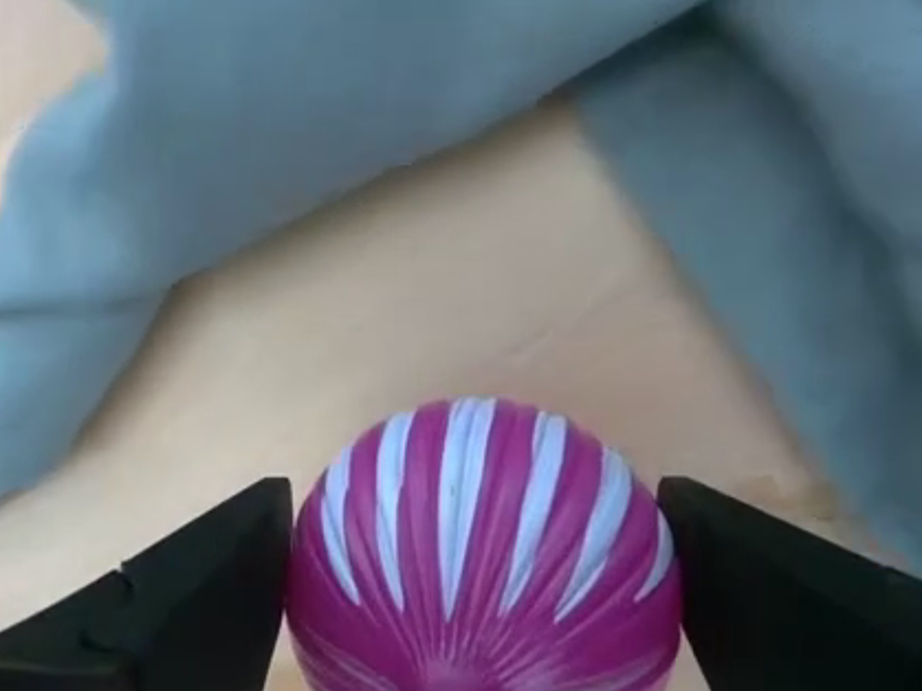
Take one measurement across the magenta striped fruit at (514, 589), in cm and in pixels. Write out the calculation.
True size ≈ 4.9 cm
Edge pixels: (289, 589), (678, 589)
Size in the image = 678 − 289 = 389 px
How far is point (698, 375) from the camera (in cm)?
12.8
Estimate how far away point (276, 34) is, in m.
0.099
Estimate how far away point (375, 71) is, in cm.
10.6
